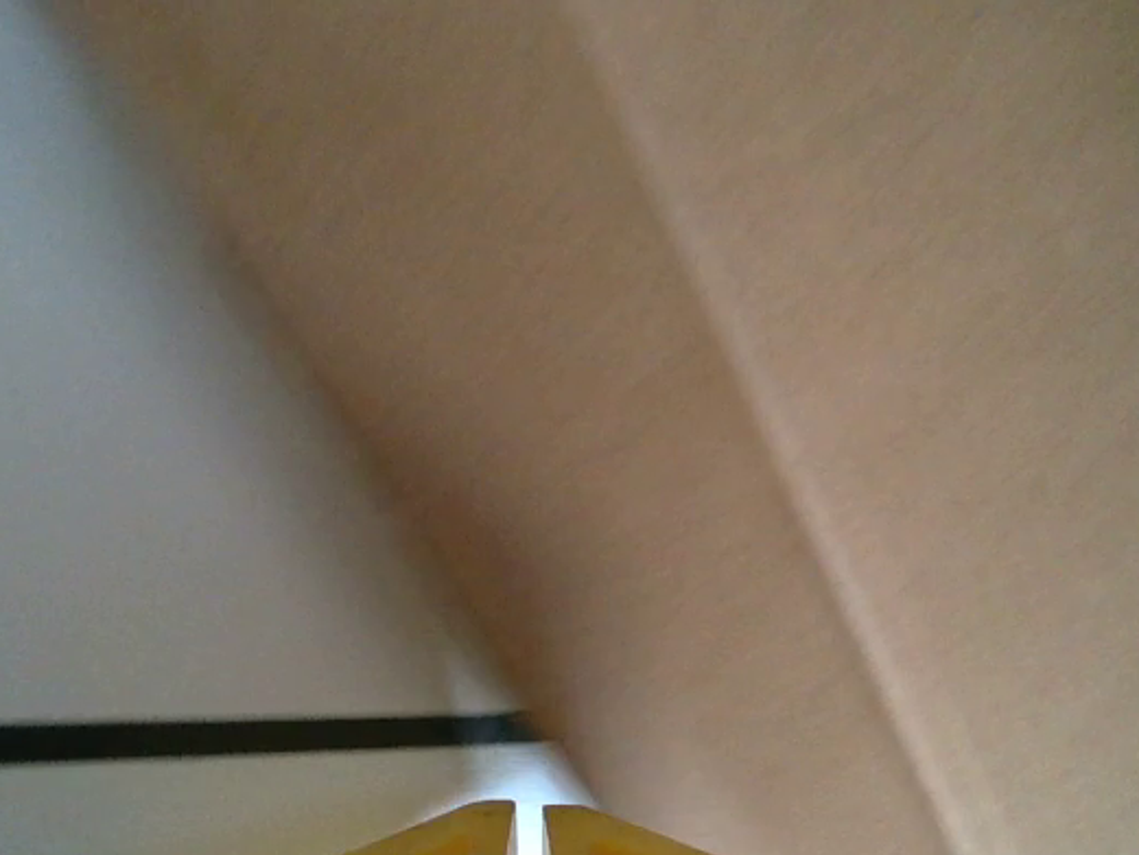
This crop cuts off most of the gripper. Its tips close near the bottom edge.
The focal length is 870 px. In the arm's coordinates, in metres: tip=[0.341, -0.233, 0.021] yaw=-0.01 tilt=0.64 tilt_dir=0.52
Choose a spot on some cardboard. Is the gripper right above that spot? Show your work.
Cardboard: at (766, 344)
Going straight down, the gripper lands at: (482, 808)
Offset right in the picture ~ 0.041 m
Offset up in the picture ~ 0.055 m
Picture right, in the arm's axes = (cos(yaw), sin(yaw)) = (cos(-0.01), sin(-0.01)) = (1.000, -0.010)
Picture up, in the arm's axes = (-sin(yaw), cos(yaw)) = (0.010, 1.000)
Move = offset right * picture right + offset up * picture up = 0.041 * (1.000, -0.010) + 0.055 * (0.010, 1.000) = (0.042, 0.055) m
Goal = tip + move = (0.341, -0.233) + (0.042, 0.055) = (0.383, -0.178) m
Distance to move = sqrt(0.042**2 + 0.055**2) = 0.069 m
Lined up (within 0.02 m)? 0.069 >= 0.02, so no
